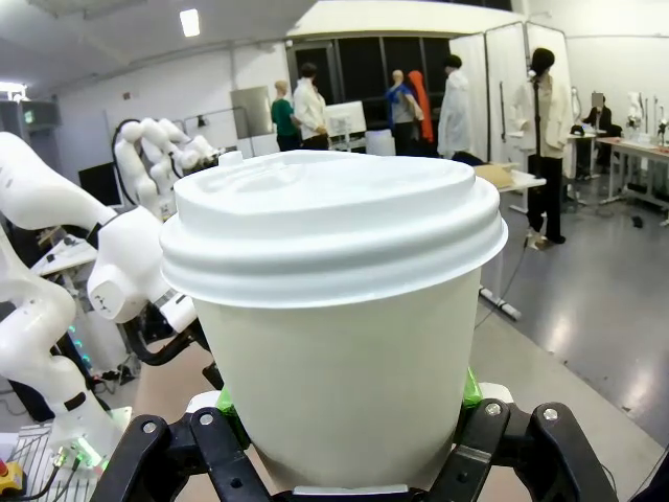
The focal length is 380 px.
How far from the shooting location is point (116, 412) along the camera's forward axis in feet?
2.680

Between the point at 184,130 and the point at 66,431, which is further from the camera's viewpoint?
the point at 184,130

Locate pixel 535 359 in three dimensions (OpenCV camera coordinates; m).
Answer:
(1.065, 0.521, 1.778)

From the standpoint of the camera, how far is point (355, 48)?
5848 millimetres

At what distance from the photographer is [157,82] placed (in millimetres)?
5158

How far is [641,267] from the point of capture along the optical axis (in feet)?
8.232

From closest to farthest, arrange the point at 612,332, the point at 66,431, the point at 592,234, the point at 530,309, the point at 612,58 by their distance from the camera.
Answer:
1. the point at 66,431
2. the point at 612,332
3. the point at 530,309
4. the point at 592,234
5. the point at 612,58

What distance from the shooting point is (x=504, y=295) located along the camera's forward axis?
2468 millimetres

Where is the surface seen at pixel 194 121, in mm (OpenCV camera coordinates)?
(-2245, -2234, 5593)

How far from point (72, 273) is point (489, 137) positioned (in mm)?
4993

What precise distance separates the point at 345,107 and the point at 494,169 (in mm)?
3441

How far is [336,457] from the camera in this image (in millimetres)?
90

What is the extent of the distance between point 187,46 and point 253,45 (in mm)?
1116

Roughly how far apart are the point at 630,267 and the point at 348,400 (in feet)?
11.539

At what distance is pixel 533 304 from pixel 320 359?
263.4cm

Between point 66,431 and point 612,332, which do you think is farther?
point 612,332

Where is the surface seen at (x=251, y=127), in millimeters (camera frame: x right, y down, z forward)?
(-1354, -2179, 5879)

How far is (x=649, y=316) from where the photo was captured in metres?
1.945

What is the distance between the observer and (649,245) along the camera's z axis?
2.825 metres

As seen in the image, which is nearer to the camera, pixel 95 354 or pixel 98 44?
pixel 95 354

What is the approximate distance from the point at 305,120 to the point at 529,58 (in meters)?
2.744

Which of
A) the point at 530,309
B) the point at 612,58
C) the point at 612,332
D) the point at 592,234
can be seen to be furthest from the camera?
the point at 612,58

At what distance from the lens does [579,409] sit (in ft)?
4.570
